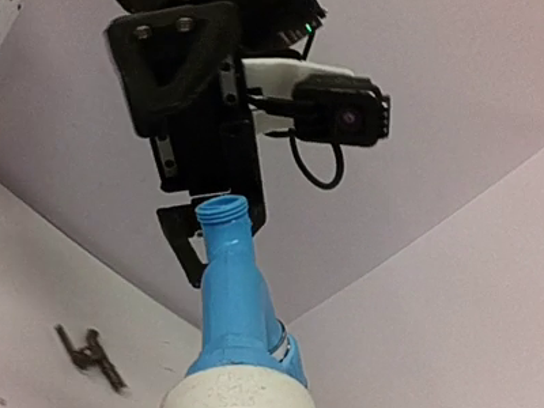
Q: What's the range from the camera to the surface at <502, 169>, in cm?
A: ~91.1 centimeters
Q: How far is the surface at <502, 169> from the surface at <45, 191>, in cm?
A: ~90.0 centimeters
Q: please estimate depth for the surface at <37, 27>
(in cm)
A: ~61.1 centimeters
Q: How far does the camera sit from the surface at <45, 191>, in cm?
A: ~76.0 centimeters
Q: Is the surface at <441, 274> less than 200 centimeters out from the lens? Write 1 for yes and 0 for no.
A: 1
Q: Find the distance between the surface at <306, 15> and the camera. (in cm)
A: ~30.5 centimeters
